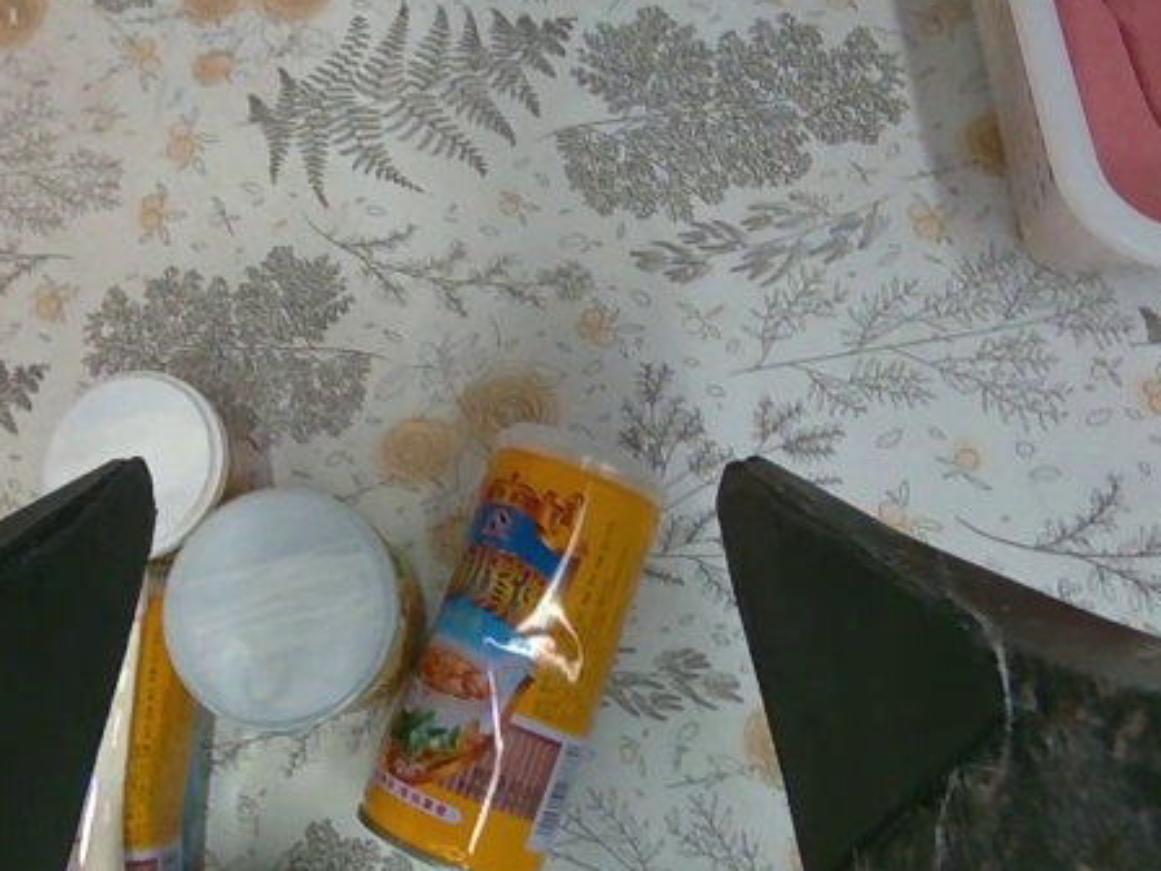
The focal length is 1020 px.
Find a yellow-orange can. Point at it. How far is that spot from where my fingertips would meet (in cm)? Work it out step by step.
Where the fingertips would meet: pixel (437, 478), depth: about 14.9 cm
Yellow-orange can: pixel (470, 786), depth: about 31.8 cm
Ahead = object depth - fingertip depth = 31.8 - 14.9 = 16.9 cm
Right of the fingertips: about 1.0 cm
Down from the fingertips: about 11.8 cm
Distance = sqrt(ahead^2 + right^2 + down^2) = sqrt(16.9^2 + 1.0^2 + 11.8^2) = 20.6 cm
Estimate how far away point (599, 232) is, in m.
0.438
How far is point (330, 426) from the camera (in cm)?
42.6
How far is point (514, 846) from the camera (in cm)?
31.7
